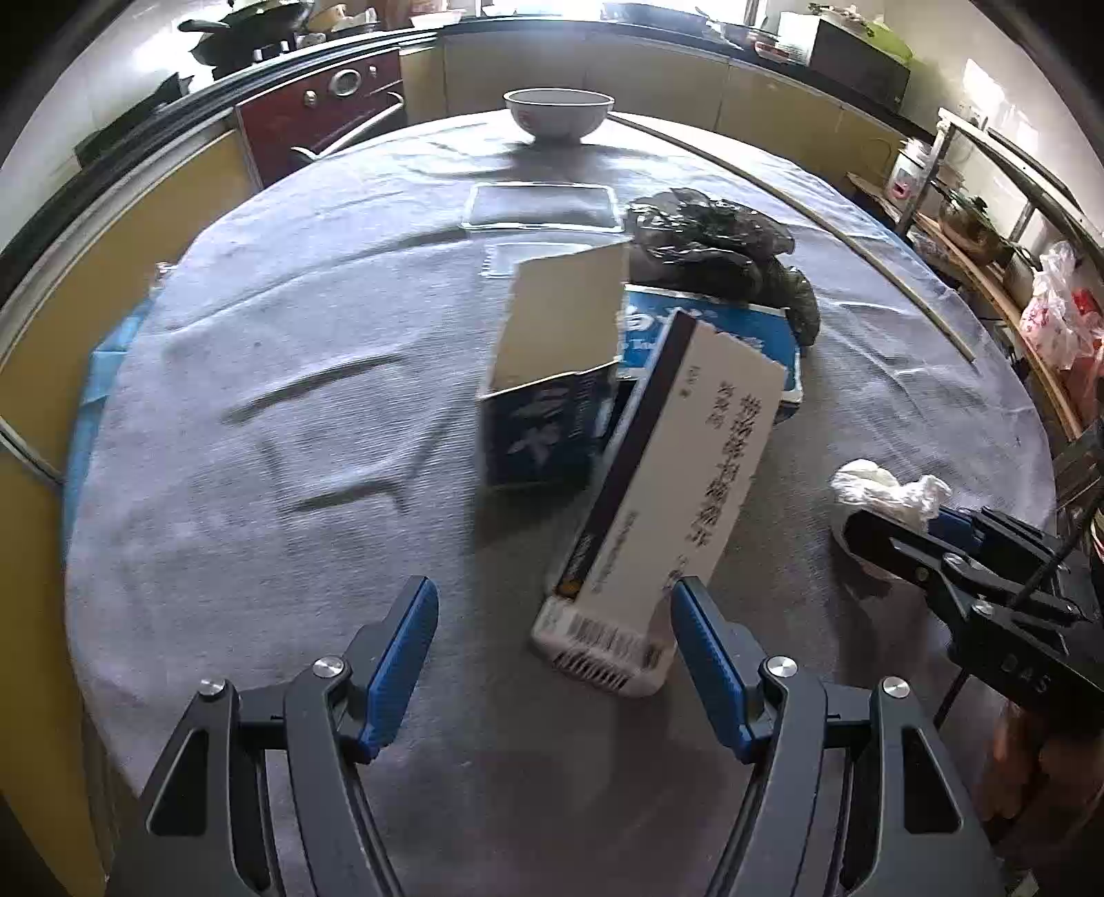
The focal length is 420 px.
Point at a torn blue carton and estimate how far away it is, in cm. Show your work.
Location: (553, 408)
Edges: (495, 354), (615, 374)
Span in the image = sqrt((615 - 495)^2 + (374 - 354)^2) = 122 px
Real span: about 3.2 cm
Depth = focal length * real span / span in the image = 420 * 3.2 / 122 = 11.0 cm
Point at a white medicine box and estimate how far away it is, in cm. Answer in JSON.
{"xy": [663, 511], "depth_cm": 12.5}
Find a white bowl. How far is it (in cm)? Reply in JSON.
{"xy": [557, 114], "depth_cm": 31.0}
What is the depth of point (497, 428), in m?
0.110
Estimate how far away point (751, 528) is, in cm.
15.6
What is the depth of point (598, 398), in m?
0.118
